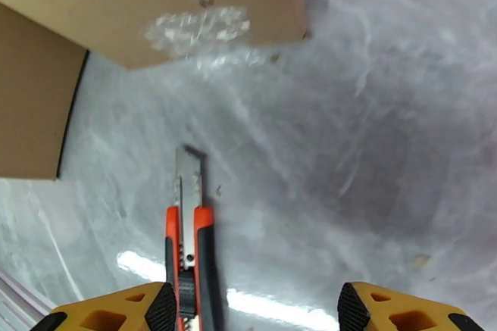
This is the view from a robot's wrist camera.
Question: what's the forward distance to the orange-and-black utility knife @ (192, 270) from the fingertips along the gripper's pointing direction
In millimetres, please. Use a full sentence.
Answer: The fingertips would come level with the orange-and-black utility knife @ (192, 270) after a forward move of 70mm.

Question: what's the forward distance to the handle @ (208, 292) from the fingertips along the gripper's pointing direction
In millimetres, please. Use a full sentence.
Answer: The fingertips would come level with the handle @ (208, 292) after a forward move of 59mm.

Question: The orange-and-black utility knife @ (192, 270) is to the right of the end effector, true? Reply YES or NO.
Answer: NO

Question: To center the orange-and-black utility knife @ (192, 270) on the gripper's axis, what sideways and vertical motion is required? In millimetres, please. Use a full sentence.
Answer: The alignment correction needed for the orange-and-black utility knife @ (192, 270) in the tool frame is 41mm to the left and 75mm down.

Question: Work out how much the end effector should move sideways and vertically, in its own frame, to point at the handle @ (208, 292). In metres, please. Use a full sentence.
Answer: The alignment correction needed for the handle @ (208, 292) in the gripper's own frame is 0.030m to the left and 0.082m down.

